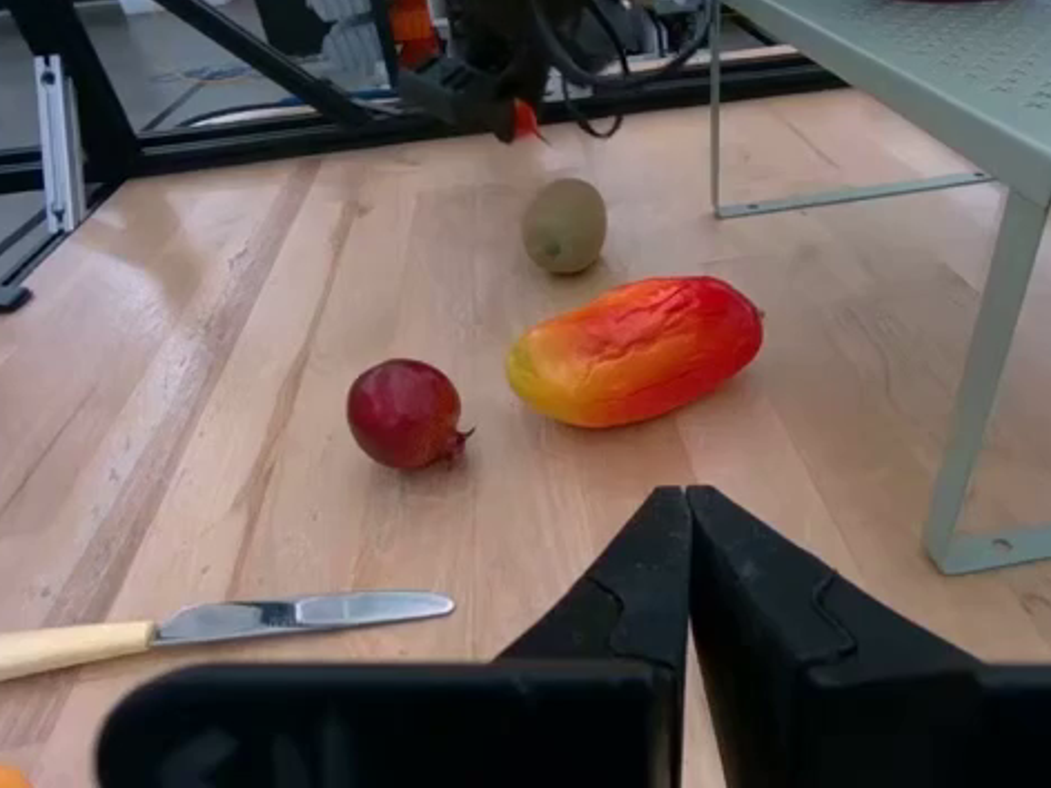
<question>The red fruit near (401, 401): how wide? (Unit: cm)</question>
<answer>5 centimetres</answer>
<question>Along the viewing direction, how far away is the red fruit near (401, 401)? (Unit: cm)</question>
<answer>30 centimetres</answer>
